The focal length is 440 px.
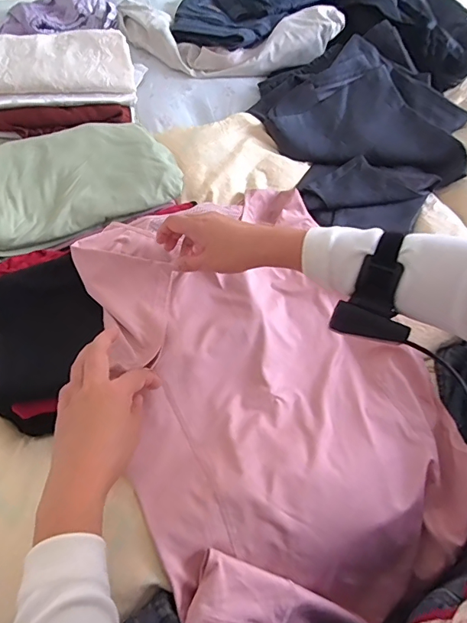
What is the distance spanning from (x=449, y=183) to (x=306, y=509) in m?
0.582

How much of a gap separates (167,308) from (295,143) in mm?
406

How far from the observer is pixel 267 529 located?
0.445 metres

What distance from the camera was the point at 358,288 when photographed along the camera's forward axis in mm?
429

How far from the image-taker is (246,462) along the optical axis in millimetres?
467

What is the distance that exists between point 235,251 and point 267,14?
72.2 cm

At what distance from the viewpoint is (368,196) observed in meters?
0.707

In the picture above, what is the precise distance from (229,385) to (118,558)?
196 millimetres

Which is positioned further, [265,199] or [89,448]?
[265,199]

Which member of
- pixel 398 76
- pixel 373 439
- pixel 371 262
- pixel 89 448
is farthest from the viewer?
pixel 398 76

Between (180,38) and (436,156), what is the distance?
21.98 inches

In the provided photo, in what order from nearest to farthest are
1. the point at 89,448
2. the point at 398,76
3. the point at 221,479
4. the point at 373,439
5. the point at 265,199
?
the point at 89,448 < the point at 221,479 < the point at 373,439 < the point at 265,199 < the point at 398,76

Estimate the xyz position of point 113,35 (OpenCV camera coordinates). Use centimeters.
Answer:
(-21.4, -49.4, 72.6)

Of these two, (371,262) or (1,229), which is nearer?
(371,262)

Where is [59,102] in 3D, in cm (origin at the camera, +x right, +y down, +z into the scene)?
(-29.7, -35.6, 69.7)

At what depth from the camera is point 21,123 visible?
2.275 ft

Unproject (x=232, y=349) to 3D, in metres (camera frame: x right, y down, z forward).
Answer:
(-0.002, 0.044, 0.527)

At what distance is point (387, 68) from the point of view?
2.743ft

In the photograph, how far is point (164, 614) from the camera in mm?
394

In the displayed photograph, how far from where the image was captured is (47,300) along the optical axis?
52.2 cm

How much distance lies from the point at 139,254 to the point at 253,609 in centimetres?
38.3

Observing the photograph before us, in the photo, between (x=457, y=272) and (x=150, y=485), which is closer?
(x=457, y=272)

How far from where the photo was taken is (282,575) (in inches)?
17.71
